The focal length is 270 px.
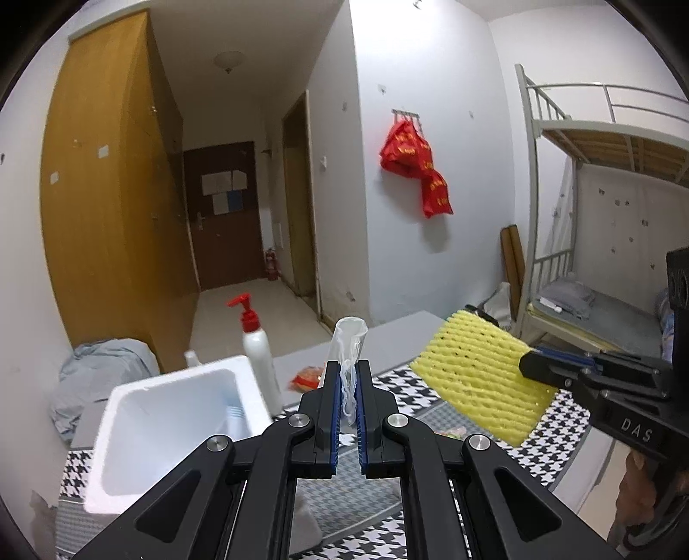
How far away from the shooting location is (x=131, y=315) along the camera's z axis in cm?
103.9

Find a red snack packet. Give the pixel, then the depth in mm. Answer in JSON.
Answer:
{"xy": [305, 379], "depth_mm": 449}

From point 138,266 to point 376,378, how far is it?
1.396 m

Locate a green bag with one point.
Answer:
(447, 432)

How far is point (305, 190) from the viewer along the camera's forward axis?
2.582 m

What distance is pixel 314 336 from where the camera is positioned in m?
2.154

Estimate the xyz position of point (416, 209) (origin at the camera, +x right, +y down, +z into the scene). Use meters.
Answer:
(0.420, -0.543, 1.486)

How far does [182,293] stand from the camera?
2208mm

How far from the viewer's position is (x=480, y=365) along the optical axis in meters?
0.168

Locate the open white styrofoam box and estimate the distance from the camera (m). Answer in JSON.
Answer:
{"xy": [172, 414], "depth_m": 0.233}

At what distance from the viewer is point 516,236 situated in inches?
77.17

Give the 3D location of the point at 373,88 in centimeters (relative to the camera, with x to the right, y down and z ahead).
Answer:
(15.1, -117.5, 112.5)

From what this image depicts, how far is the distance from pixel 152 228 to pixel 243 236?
2.110 m

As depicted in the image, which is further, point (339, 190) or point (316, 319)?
point (316, 319)

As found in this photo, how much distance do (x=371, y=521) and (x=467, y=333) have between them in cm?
23.5

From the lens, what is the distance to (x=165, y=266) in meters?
1.707

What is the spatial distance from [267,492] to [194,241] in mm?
3879

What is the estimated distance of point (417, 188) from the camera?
4.736ft

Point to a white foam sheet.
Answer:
(348,349)

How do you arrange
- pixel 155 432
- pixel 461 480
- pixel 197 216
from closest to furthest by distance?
1. pixel 461 480
2. pixel 155 432
3. pixel 197 216

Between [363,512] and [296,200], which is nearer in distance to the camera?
[363,512]

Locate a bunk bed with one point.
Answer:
[616, 316]
